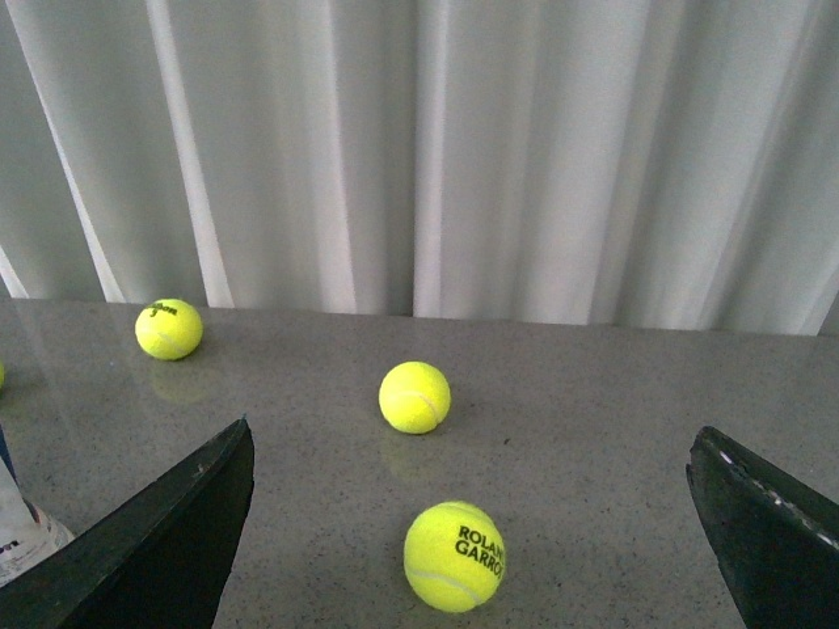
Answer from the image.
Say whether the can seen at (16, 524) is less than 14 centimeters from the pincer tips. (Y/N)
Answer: N
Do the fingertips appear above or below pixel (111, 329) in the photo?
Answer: below
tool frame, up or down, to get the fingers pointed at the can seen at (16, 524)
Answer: down
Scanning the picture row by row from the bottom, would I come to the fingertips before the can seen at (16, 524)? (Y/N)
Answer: N
